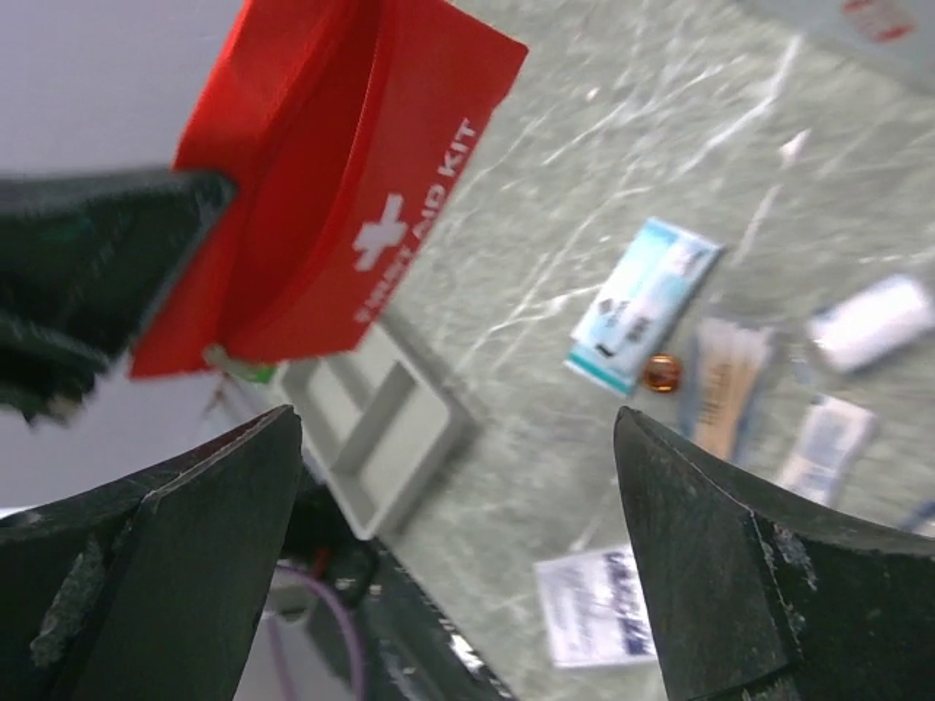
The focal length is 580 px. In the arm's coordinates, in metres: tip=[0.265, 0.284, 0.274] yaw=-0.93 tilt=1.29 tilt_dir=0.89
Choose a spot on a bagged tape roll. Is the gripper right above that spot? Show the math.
Bagged tape roll: at (884, 317)
Spot straight below the gripper: (764, 486)
Gap right in the picture ~ 0.077 m
Gap up in the picture ~ 0.078 m
Picture right, in the arm's axes = (cos(yaw), sin(yaw)) = (cos(-0.93), sin(-0.93)) = (0.598, -0.802)
Picture up, in the arm's axes = (-sin(yaw), cos(yaw)) = (0.802, 0.598)
Move = gap right * picture right + gap up * picture up = 0.077 * (0.598, -0.802) + 0.078 * (0.802, 0.598) = (0.109, -0.015) m
Target = tip + move = (0.265, 0.284) + (0.109, -0.015) = (0.374, 0.269) m
Distance to move = sqrt(0.109**2 + (-0.015)**2) = 0.110 m
Lined up (within 0.02 m)? 0.110 >= 0.02, so no
